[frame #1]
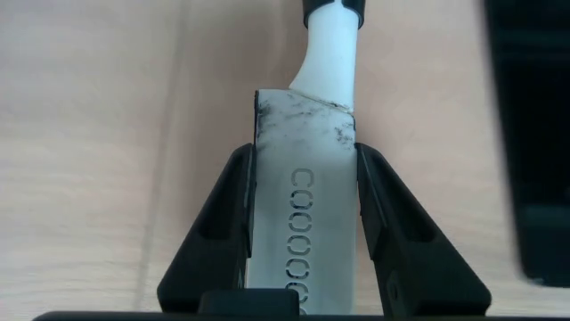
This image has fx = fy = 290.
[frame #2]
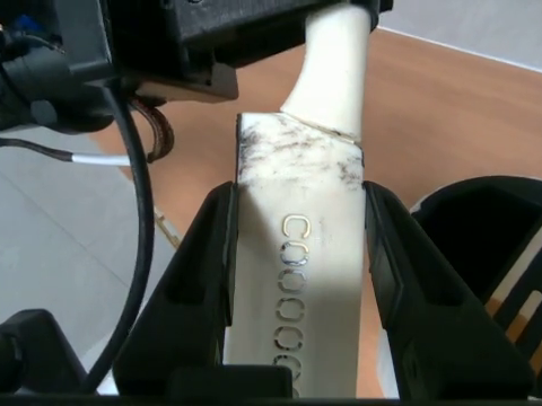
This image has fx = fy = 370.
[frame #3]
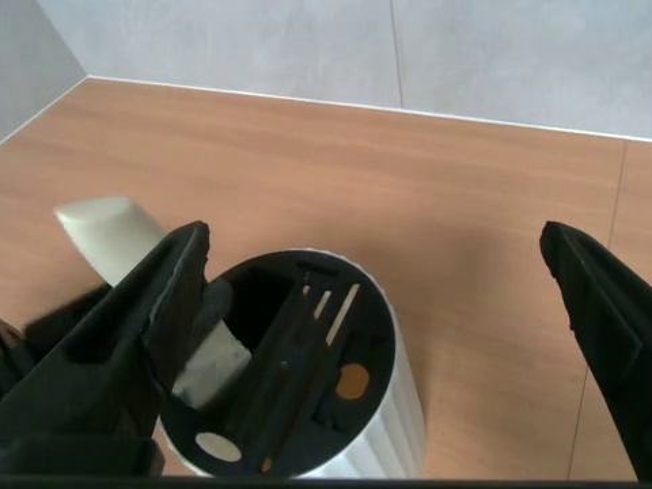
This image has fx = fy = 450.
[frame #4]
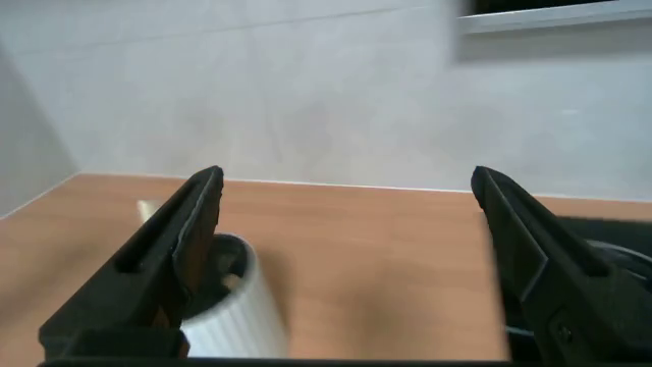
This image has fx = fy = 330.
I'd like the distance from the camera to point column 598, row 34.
54.3 cm
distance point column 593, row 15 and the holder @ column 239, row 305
61.3 cm
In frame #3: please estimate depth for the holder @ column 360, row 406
23.0 cm
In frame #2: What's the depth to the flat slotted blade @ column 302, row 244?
12.0 cm
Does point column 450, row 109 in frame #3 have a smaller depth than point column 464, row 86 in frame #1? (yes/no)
no
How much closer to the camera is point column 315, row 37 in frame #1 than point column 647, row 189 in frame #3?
36.4 cm
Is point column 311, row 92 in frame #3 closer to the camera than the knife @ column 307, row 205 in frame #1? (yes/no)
no
